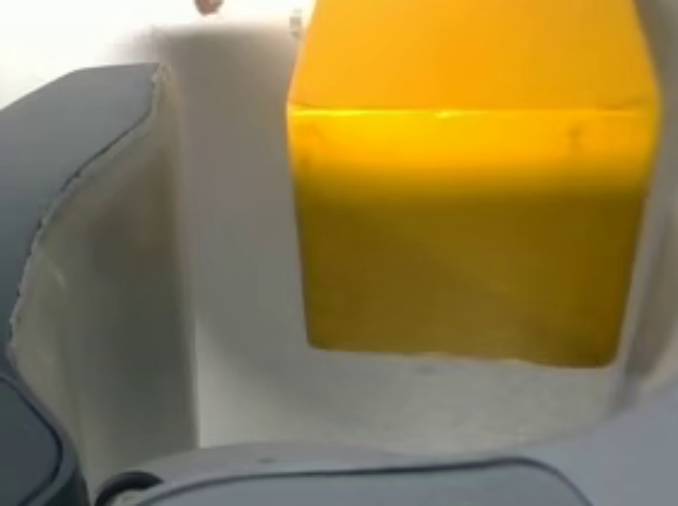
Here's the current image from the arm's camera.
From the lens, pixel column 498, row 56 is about 109 mm away.
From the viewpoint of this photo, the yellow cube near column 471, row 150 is 103 mm away.
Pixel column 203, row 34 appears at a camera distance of 147 mm.
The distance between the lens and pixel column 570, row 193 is 105 mm.
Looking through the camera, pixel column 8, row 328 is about 76 mm away.
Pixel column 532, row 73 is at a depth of 106 mm.
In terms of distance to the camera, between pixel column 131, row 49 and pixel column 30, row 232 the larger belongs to pixel column 131, row 49.
